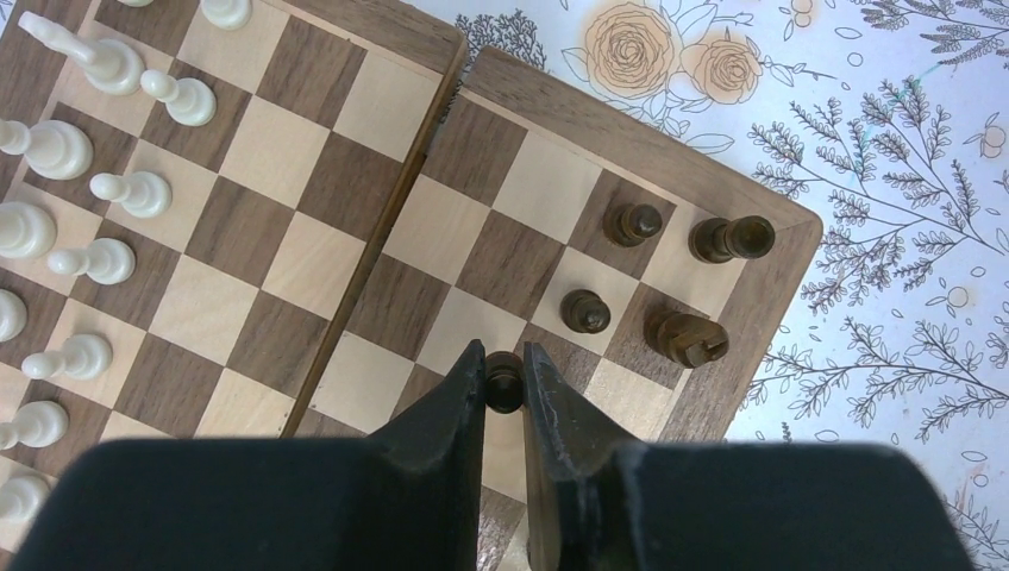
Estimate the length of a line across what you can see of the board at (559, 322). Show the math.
Physical size ≈ 14.2 cm
Opposite edges: (390, 236), (733, 412)
Apparent size = √((733 − 390)² + (412 − 236)²) = 386 px
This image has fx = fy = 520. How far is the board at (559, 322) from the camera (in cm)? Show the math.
Distance from the camera = focal length × physical size / apparent size = 520 × 14.2 / 386 = 19.1 cm
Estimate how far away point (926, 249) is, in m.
0.217
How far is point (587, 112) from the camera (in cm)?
18.3
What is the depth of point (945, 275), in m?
0.218
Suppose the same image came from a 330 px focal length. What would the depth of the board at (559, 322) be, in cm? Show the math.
Distance from the camera = focal length × physical size / apparent size = 330 × 14.2 / 386 = 12.1 cm
